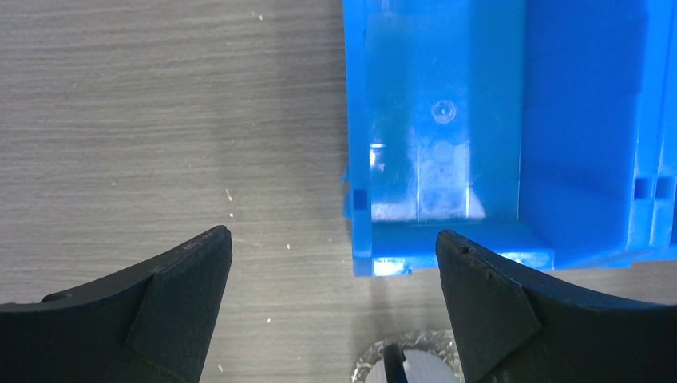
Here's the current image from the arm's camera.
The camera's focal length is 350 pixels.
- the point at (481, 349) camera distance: 10.2 centimeters
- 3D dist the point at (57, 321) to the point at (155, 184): 26.2 centimeters
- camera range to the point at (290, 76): 27.4 centimeters
